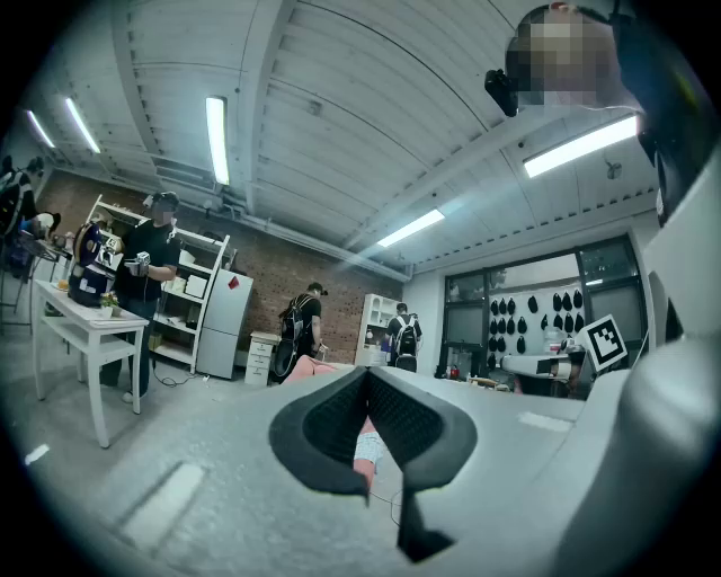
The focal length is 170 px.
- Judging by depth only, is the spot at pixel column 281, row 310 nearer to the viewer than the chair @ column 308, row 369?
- No.
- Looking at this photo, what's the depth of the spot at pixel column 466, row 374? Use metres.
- Looks like 2.522 m.
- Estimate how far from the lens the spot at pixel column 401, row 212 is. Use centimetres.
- 226.7 cm, roughly.
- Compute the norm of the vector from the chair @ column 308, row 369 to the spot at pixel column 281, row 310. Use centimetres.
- They're about 209.4 cm apart.
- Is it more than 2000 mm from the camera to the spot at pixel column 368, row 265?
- Yes.
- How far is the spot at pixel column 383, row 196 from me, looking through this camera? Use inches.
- 80.7 in, roughly.
